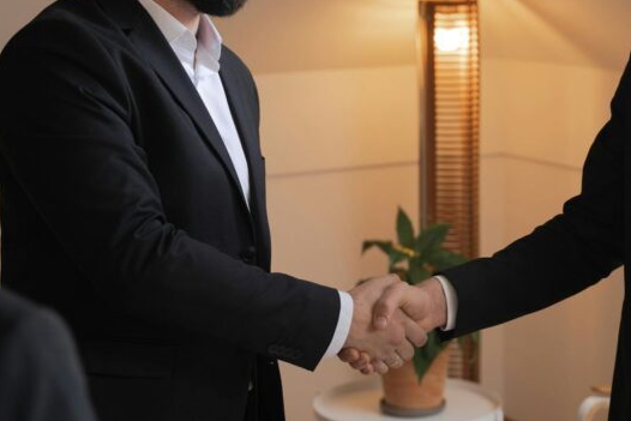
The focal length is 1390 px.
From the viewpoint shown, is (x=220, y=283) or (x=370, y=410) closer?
(x=220, y=283)

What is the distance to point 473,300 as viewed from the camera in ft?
8.34

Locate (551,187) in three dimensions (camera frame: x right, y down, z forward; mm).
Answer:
(815, -78, 4775)

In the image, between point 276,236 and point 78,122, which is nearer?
point 78,122

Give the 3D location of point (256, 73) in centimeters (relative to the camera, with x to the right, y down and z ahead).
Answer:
(-20, -45, 459)

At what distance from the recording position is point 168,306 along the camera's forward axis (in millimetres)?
2151

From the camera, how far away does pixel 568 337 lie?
4.79 m

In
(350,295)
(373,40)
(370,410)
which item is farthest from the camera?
(373,40)

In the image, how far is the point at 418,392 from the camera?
3737mm

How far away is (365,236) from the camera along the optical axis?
192 inches

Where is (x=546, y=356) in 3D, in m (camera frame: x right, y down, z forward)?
(0.82, 0.52, 4.91)

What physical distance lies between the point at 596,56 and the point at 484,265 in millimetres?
2055

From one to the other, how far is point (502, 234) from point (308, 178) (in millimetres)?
808

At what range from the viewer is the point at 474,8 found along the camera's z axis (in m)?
4.36

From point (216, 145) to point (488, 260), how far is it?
0.61 m

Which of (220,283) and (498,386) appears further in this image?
(498,386)

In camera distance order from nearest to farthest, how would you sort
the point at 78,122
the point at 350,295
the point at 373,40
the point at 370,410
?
1. the point at 78,122
2. the point at 350,295
3. the point at 370,410
4. the point at 373,40

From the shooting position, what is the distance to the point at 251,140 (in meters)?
2.41

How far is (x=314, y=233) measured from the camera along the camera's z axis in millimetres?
4787

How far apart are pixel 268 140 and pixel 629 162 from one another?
8.27 feet

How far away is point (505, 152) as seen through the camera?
5.05 meters

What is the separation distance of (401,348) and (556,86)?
238 centimetres

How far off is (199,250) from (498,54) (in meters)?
2.99
